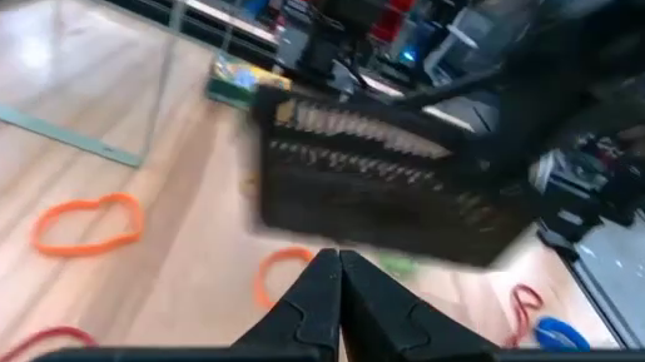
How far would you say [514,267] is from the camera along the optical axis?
45.2 centimetres

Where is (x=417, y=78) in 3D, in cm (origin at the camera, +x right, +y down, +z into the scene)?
(86.1, -93.1, 378.3)

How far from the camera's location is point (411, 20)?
371.0cm

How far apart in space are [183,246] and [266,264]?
0.06 m

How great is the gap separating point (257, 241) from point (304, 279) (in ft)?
0.75

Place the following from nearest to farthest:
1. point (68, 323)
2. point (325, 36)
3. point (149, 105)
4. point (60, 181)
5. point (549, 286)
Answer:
point (68, 323) < point (60, 181) < point (149, 105) < point (549, 286) < point (325, 36)

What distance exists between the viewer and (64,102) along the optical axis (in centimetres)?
33.8

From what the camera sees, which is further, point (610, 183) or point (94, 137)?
point (610, 183)

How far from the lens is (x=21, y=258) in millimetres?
212

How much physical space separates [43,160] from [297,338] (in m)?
0.29

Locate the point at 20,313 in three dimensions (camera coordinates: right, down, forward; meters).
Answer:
(-0.150, 0.066, 0.190)

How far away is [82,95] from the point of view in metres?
0.35

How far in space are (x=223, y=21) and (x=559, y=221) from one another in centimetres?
66.4

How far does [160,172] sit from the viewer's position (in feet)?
1.05

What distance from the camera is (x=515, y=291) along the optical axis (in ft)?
1.35

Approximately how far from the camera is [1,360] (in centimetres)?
17.1

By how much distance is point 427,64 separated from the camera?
10.625ft

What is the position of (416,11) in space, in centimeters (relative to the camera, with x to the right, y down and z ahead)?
(82.2, -148.6, 367.9)

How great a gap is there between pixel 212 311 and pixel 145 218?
85 millimetres

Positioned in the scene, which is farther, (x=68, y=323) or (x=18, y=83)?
(x=18, y=83)

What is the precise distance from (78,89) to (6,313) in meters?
0.24

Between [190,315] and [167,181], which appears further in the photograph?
[167,181]

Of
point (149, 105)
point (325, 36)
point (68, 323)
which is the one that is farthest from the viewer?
point (325, 36)
